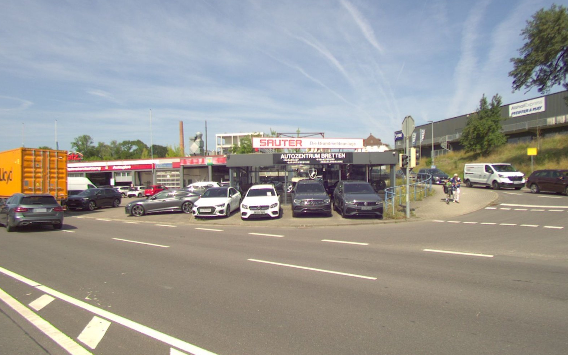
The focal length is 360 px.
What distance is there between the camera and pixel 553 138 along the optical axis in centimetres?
4424

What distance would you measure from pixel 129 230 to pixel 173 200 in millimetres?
6005

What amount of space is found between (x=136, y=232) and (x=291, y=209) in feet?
28.7

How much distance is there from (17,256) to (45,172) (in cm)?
1418

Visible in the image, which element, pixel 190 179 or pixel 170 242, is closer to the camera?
pixel 170 242

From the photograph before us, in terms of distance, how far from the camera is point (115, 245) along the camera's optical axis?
34.0 ft

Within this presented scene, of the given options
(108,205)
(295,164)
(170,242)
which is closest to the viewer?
(170,242)

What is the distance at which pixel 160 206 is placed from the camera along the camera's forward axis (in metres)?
20.4

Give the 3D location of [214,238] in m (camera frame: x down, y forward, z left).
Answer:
(1.97, 11.78, 2.29)

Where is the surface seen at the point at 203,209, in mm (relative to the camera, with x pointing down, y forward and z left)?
(1519, 17586, 3967)

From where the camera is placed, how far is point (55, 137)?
5756cm

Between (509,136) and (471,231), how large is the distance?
5661 centimetres

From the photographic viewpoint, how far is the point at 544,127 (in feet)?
171

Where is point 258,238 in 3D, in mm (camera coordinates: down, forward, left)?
(1982, 11897, 857)

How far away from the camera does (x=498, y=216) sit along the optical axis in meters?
15.4

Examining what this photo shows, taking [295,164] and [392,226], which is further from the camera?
[295,164]

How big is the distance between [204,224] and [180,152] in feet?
203

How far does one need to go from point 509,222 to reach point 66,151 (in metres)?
23.0

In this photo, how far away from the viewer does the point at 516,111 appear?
5819cm

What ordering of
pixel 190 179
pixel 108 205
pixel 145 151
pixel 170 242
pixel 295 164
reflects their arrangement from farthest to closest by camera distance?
pixel 145 151 → pixel 190 179 → pixel 108 205 → pixel 295 164 → pixel 170 242

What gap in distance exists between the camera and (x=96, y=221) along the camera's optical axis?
19848mm

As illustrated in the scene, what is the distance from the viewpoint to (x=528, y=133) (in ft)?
185

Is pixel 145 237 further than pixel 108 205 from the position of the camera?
No
